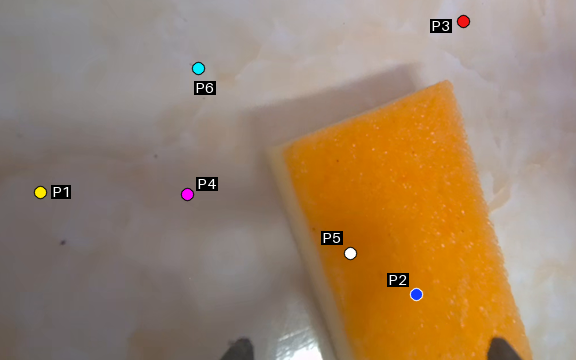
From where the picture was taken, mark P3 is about six inches away.
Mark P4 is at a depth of five inches.
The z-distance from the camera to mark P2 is five inches.
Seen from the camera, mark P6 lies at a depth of five inches.
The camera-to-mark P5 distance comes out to five inches.
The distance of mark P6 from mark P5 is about three inches.
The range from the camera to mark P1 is four inches.
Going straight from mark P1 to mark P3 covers six inches.
